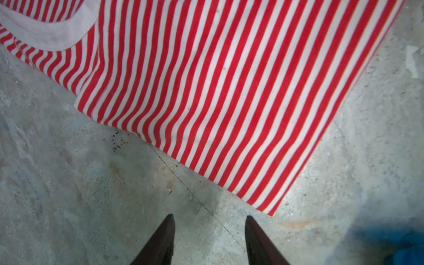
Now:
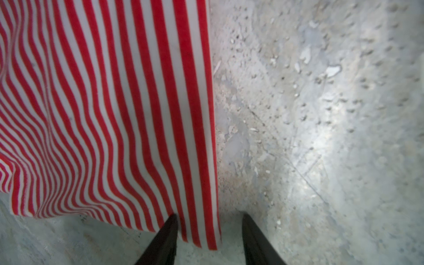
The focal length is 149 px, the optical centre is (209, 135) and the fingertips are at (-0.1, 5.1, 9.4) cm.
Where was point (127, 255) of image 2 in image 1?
[156, 187]
